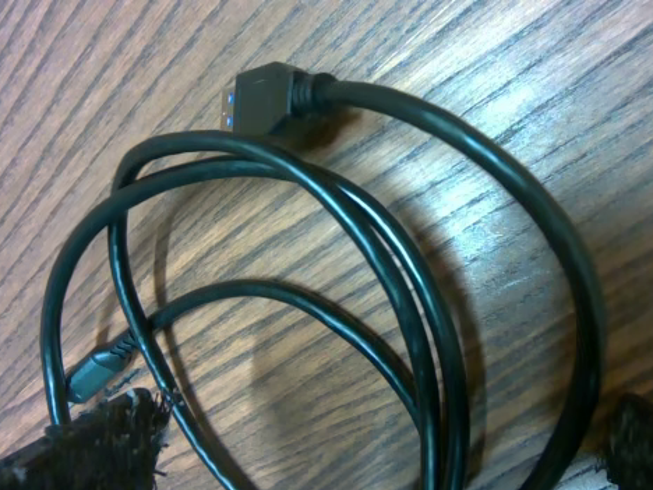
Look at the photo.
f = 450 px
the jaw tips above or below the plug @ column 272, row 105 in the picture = below
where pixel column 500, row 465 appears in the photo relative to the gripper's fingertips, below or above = below
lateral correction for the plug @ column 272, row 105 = 2.8 centimeters left
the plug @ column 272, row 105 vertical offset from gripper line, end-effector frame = 5.8 centimeters up
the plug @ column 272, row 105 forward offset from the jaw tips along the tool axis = 3.8 centimeters
